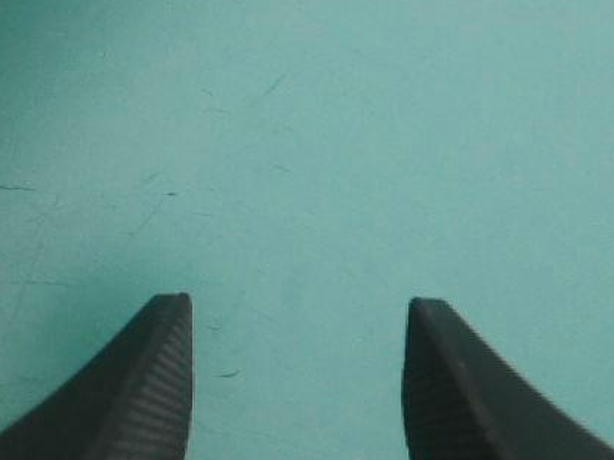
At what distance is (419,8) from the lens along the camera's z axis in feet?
1.33

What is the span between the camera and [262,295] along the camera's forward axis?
0.37m

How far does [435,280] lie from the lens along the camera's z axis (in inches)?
15.62

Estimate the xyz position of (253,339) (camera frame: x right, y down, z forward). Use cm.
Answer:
(-2.6, 5.4, 36.7)

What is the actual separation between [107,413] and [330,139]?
1.022 ft

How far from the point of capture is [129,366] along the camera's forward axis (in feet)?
0.31

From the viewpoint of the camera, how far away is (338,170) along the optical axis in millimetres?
386

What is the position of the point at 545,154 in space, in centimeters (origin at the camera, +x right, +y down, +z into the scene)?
(13.6, -4.4, 42.1)

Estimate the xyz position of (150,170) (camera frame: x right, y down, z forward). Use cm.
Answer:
(-7.8, -2.9, 35.9)

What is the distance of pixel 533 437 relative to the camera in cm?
8.2

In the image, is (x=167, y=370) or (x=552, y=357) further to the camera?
(x=552, y=357)

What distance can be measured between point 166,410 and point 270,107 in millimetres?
288

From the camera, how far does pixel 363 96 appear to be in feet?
1.29

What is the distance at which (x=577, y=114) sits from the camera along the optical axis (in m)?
0.43

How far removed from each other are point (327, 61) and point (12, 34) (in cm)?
16.0

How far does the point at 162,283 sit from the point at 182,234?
25 millimetres

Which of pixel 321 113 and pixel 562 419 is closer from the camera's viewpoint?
pixel 562 419

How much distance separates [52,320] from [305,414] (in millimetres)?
130

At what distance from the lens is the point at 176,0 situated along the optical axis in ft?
1.21

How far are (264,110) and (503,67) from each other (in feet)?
0.48
